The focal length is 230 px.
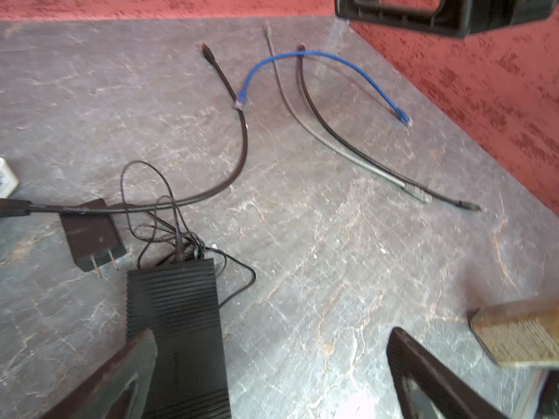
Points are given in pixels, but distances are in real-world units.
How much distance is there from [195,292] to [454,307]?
30.0 centimetres

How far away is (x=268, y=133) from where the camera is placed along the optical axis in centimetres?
35.3

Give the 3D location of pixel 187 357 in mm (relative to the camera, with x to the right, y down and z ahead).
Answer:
(-67, 100, 169)

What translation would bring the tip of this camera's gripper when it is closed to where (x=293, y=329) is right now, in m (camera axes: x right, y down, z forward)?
(0.018, 0.058, 0.135)

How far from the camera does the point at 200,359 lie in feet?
0.560

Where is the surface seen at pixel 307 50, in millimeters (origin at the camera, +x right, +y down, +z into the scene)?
(59, -322, 511)

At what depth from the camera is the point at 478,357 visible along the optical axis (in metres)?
0.269

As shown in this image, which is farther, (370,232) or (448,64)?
(448,64)

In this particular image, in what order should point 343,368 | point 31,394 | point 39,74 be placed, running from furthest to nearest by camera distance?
point 39,74, point 343,368, point 31,394

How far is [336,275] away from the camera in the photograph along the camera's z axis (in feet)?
0.885

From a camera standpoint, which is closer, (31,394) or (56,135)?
(31,394)

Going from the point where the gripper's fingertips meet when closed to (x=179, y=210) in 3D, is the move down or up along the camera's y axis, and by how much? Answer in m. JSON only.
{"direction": "up", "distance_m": 0.049}

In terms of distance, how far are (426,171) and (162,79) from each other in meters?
0.447

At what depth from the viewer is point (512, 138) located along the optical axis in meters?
0.515

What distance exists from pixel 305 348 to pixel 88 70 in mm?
430

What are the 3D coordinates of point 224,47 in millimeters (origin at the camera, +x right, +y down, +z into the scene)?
(-102, -281, 433)

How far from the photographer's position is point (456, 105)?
0.570m

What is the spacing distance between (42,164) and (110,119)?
0.087 meters

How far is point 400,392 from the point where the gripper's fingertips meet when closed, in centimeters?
5.0

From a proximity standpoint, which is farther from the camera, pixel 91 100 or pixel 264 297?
pixel 91 100

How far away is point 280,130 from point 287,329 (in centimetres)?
26.1

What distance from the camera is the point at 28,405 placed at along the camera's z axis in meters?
0.156

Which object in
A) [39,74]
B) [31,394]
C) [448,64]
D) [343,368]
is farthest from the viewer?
[448,64]

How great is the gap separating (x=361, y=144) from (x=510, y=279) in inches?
10.76

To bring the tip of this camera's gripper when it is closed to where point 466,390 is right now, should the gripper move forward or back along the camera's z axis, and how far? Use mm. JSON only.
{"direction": "back", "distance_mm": 28}

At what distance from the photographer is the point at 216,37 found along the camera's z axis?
1.446ft

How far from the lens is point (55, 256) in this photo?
0.663 ft
